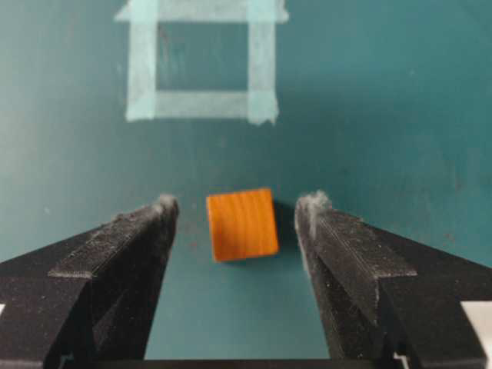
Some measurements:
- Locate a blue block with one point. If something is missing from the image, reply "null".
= null
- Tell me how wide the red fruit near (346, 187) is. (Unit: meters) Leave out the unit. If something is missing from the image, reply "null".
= null
